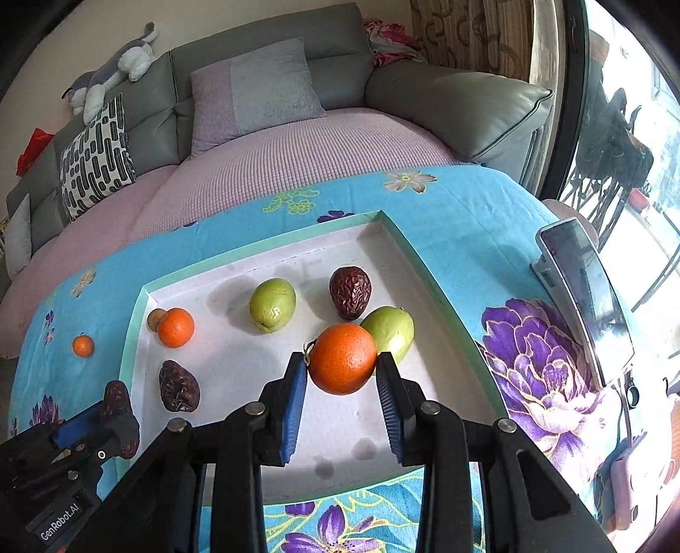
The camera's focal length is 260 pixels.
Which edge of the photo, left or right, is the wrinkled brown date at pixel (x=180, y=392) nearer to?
left
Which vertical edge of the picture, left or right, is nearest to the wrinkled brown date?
left
